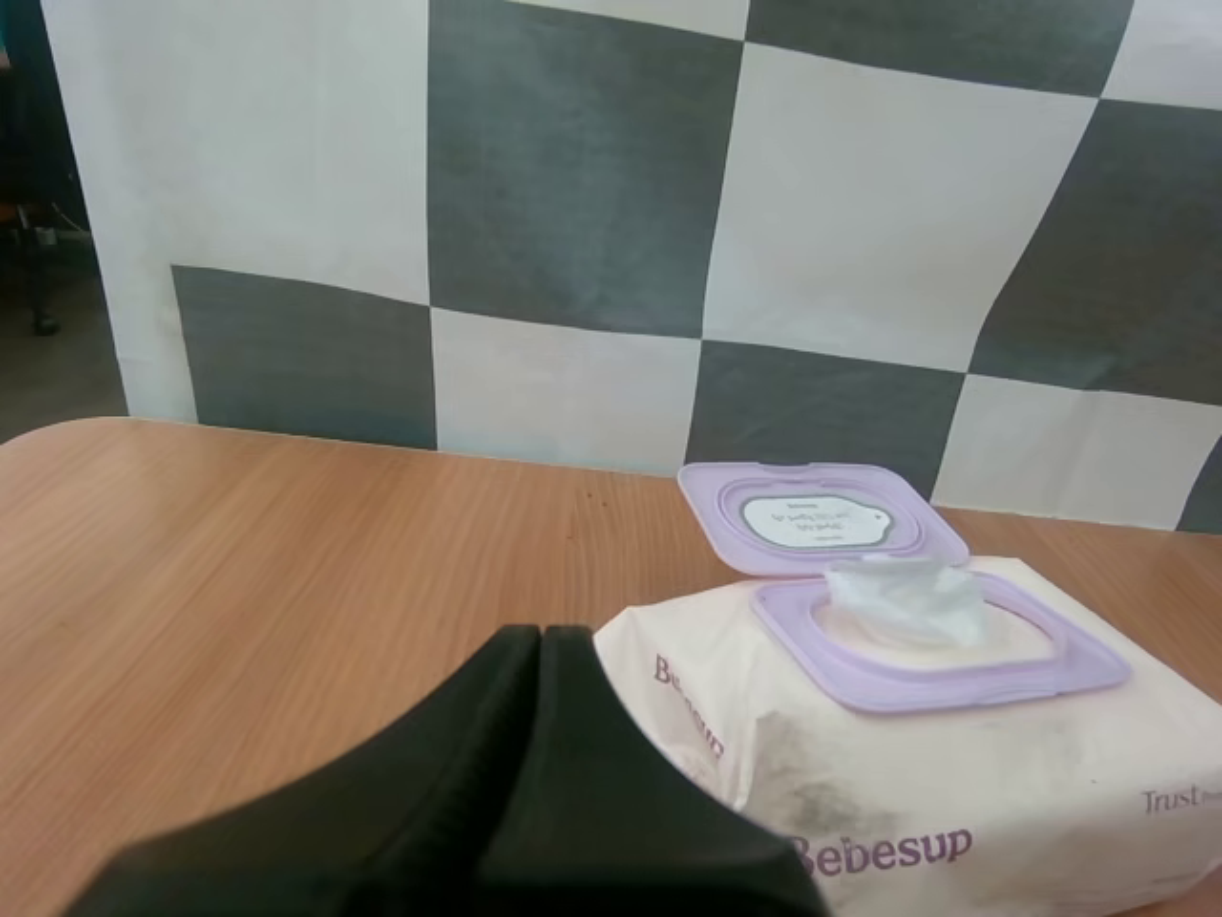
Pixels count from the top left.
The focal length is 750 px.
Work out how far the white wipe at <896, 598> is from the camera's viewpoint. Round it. 22 cm
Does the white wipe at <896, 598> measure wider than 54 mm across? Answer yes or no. No
